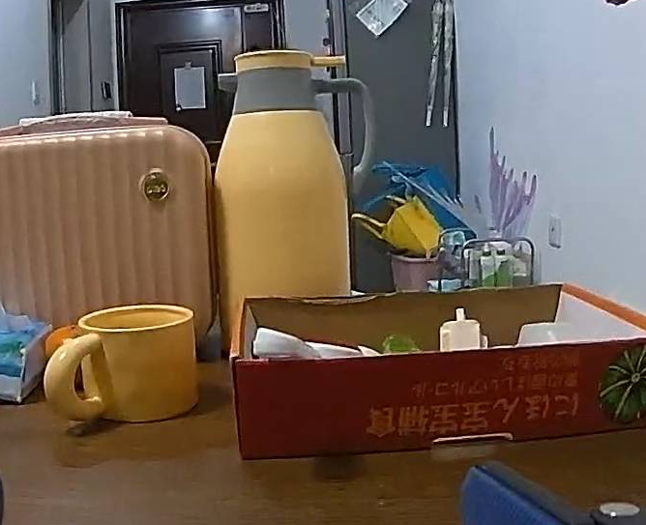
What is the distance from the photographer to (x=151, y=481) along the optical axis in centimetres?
43.8

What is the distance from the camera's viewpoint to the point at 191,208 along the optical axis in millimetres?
696

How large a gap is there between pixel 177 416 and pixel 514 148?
2171mm

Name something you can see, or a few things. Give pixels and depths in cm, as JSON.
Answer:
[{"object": "desk", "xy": [200, 516], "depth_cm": 39.3}, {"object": "yellow mug", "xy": [137, 364], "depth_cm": 53.9}, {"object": "yellow thermos", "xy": [282, 188], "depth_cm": 70.6}, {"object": "red cardboard box", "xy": [452, 410], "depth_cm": 47.9}]

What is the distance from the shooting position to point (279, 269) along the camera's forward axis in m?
0.71

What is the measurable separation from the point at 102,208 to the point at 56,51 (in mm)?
3611

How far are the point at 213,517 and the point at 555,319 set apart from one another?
44.7 centimetres

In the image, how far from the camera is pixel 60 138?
2.208 feet

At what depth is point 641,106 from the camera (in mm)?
1537

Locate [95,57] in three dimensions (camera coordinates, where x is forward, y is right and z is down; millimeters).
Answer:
(4391, -1446, -1343)

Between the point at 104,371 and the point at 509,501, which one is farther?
the point at 104,371

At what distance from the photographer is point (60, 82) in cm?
402.9

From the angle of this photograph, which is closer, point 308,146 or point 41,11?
point 308,146

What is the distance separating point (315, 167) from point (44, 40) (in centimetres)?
318.0

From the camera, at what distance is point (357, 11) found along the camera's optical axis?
3.21 m

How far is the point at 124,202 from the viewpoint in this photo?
2.251ft

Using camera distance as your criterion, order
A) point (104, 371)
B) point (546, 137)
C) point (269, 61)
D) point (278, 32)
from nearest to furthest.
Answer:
point (104, 371) < point (269, 61) < point (546, 137) < point (278, 32)

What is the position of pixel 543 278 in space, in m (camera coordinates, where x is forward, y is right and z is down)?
(2.245, 0.706, 0.048)
